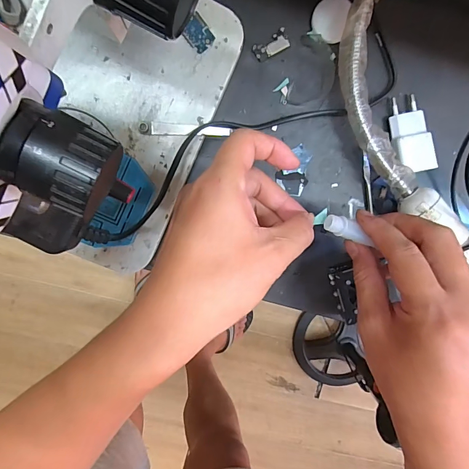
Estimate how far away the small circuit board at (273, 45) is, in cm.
32.7
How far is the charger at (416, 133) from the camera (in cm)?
33.7
